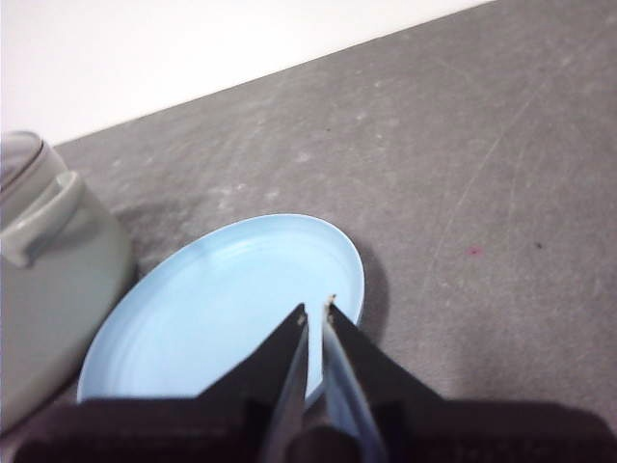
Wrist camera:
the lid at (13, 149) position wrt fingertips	left 26.1 cm, then up 0.1 cm, then forward 26.2 cm
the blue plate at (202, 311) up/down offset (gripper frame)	down 10.5 cm
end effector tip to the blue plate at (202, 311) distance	21.8 cm
